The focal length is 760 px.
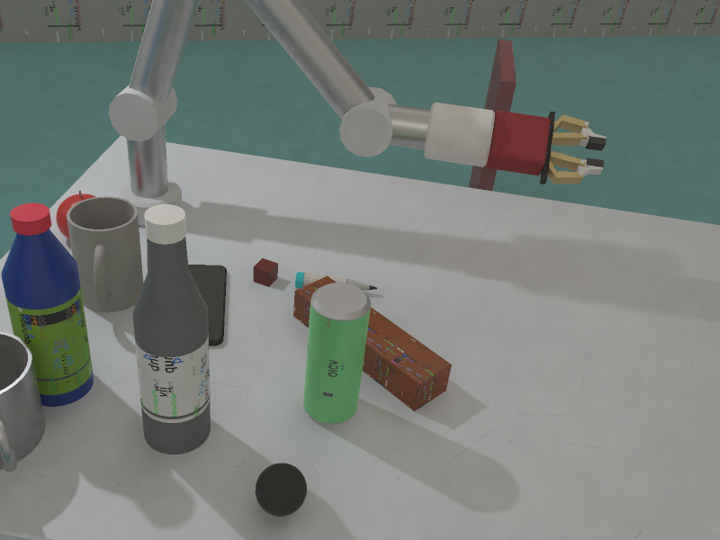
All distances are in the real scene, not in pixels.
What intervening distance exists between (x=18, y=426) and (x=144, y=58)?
43.7 cm

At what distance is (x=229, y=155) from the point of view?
1.161m

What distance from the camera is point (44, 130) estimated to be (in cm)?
258.6

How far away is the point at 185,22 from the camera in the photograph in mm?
843

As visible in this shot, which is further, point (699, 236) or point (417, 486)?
point (699, 236)

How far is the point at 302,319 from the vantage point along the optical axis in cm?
84.0

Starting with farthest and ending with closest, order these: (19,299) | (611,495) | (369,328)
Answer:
(369,328), (611,495), (19,299)

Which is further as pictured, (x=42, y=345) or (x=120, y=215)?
(x=120, y=215)

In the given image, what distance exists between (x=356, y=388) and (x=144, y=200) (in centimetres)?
42.0

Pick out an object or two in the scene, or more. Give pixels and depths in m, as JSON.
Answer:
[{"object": "mug", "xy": [106, 252], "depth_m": 0.784}, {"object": "ball", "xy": [281, 490], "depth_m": 0.608}, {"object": "bottle", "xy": [48, 307], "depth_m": 0.645}]

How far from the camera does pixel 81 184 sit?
1.047 metres

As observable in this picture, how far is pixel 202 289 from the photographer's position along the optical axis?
0.864 m

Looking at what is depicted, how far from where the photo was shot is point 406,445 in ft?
2.329

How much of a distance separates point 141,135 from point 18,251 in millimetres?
313

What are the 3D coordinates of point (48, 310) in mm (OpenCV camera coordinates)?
(-266, 35, 647)

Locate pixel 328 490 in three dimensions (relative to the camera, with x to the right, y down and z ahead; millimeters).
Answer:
(-27, 191, 660)

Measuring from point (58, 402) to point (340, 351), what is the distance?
272 mm

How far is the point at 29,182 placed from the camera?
7.520ft
